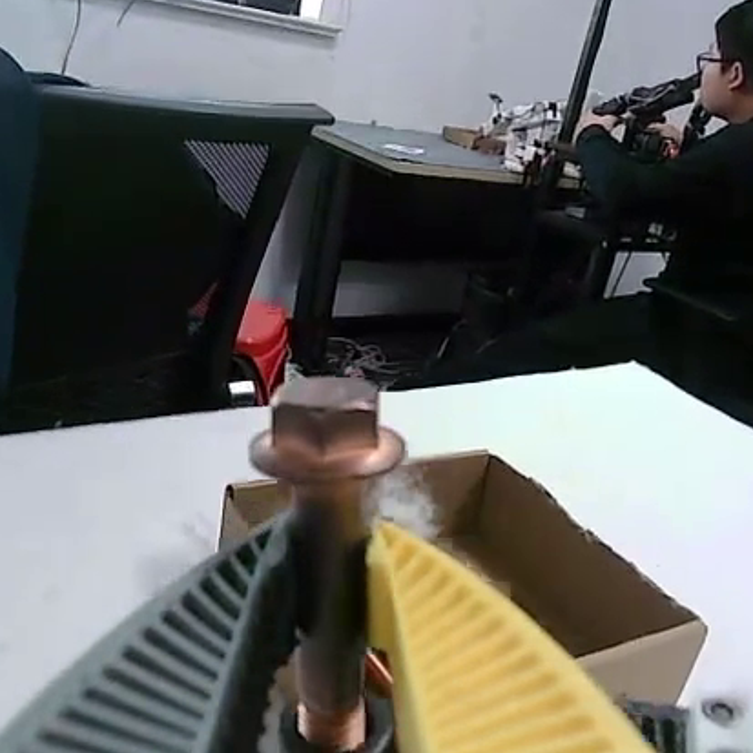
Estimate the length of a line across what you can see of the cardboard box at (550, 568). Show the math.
Actual size ≈ 14.5 cm
Endpoints: (423, 460), (684, 682)
Apparent size = sqrt((684 - 423)^2 + (682 - 460)^2) = 343 px
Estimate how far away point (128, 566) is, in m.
0.357
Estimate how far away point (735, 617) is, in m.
0.411
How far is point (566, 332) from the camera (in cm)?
180.0
